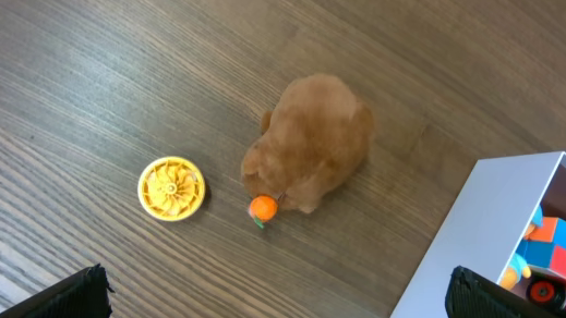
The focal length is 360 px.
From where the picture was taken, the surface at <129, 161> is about 29.4cm away.
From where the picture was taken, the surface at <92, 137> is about 28.9cm away.
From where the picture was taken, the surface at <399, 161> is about 35.3cm away.
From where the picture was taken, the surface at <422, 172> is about 35.8cm away.
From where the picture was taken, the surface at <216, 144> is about 31.2cm away.
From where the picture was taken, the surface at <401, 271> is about 34.4cm away.
